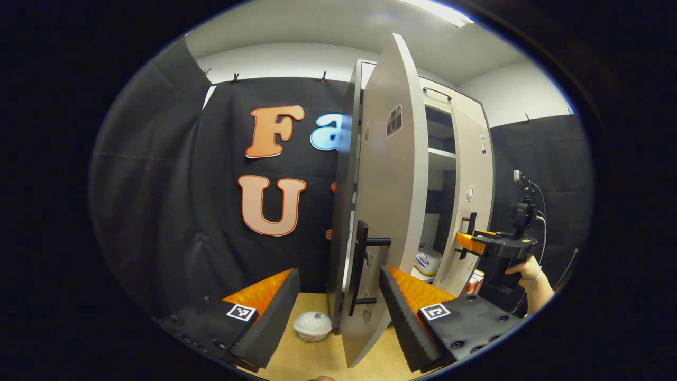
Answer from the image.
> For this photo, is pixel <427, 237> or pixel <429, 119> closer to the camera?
Pixel <429, 119>
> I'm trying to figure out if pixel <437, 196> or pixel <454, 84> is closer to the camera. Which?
Pixel <437, 196>
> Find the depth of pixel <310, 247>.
Approximately 0.775 metres
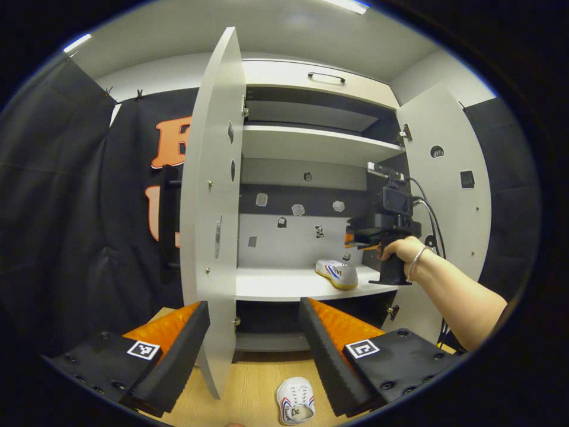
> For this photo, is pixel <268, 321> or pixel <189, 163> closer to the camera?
Pixel <189, 163>
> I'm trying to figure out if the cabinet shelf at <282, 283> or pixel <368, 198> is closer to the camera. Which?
The cabinet shelf at <282, 283>
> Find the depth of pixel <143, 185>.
Approximately 0.718 metres
